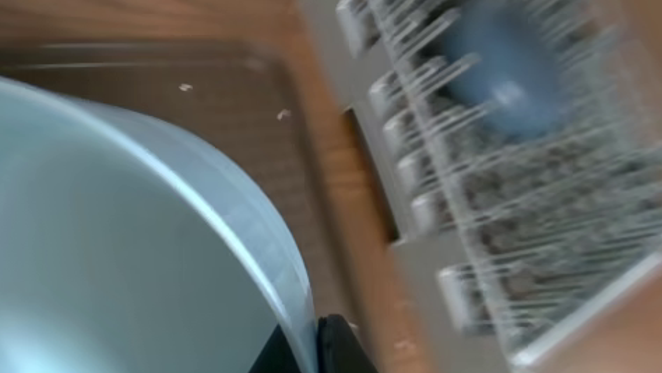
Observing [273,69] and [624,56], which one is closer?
[273,69]

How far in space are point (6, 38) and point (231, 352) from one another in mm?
361

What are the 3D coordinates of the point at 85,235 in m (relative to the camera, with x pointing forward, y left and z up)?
(0.116, 0.064, -0.013)

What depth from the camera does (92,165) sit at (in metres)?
0.11

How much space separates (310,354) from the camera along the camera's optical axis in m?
0.07

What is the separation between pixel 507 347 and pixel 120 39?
43.0 centimetres

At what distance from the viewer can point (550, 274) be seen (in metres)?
0.57

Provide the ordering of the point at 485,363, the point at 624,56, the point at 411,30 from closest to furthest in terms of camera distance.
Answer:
the point at 485,363 → the point at 411,30 → the point at 624,56

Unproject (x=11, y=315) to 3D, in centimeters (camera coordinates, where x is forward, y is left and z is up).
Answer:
(11.3, 8.3, -3.3)

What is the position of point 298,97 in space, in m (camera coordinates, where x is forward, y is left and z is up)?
(0.472, 0.035, 0.094)

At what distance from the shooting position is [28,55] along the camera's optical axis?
344 mm

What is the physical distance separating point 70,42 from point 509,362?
46.0cm

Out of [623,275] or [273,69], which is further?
[623,275]

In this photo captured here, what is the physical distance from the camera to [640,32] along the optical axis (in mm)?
816

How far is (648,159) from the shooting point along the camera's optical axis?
2.289 feet

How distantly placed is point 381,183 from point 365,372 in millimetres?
424

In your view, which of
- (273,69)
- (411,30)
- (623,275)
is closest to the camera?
(273,69)

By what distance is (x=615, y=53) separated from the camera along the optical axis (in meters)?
0.71

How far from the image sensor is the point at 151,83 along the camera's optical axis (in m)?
0.39

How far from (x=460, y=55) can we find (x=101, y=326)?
0.48 metres

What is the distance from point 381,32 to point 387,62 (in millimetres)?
28

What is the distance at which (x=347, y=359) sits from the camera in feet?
0.24
